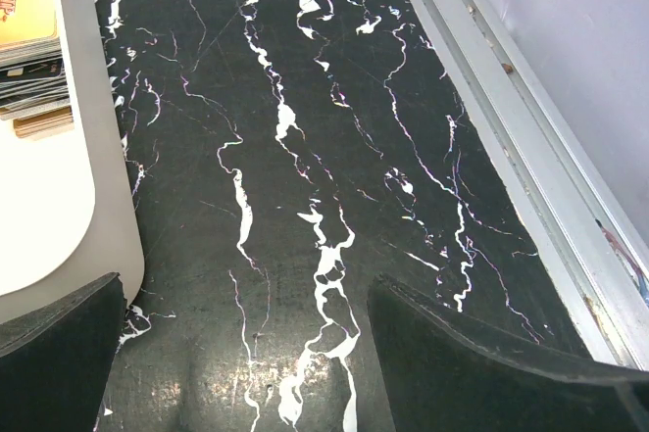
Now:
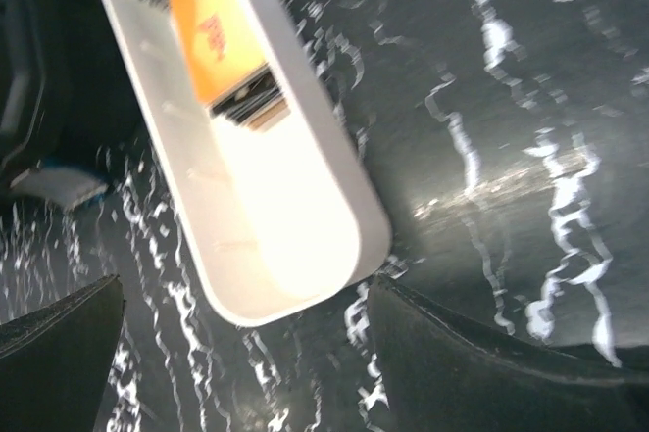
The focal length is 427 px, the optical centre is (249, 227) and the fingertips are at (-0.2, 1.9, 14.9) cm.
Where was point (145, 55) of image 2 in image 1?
out of view
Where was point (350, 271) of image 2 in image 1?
[59, 263]
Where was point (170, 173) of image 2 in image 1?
out of view
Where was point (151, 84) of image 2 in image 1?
out of view
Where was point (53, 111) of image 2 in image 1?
out of view
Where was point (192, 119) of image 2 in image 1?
out of view
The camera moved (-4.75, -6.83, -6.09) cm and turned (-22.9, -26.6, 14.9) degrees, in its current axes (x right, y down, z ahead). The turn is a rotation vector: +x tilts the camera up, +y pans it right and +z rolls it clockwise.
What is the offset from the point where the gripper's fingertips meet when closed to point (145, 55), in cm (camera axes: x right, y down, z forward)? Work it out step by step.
Same point in image 1: out of view, so can't triangulate
Depth by eye ≈ 31.6 cm
Right of the camera ≈ -7.8 cm
Down from the camera ≈ -12.9 cm
From the fingertips = (right, down, depth) − fingertips = (-7.8, -12.9, 31.6) − (-0.2, 1.9, 14.9) = (-7.6, -14.8, 16.7) cm
Between the fingers? no
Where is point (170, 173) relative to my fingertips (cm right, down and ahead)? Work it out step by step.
Same point in image 1: out of view, so can't triangulate
Depth by eye ≈ 28.0 cm
Right of the camera = (x − centre x) × depth ÷ focal length = (170 − 249) × 28.0 ÷ 427 = -5.2 cm
Down from the camera = (y − centre y) × depth ÷ focal length = (173 − 227) × 28.0 ÷ 427 = -3.5 cm
From the fingertips = (right, down, depth) − fingertips = (-5.2, -3.5, 28.0) − (-0.2, 1.9, 14.9) = (-5.0, -5.4, 13.1) cm
Between the fingers? no
